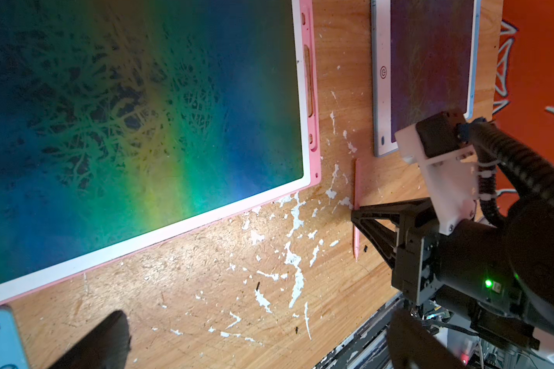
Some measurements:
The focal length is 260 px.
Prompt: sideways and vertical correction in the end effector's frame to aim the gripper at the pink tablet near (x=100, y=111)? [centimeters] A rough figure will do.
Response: left: 9, up: 5

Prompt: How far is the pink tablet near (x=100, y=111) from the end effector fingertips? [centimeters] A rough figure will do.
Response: 14

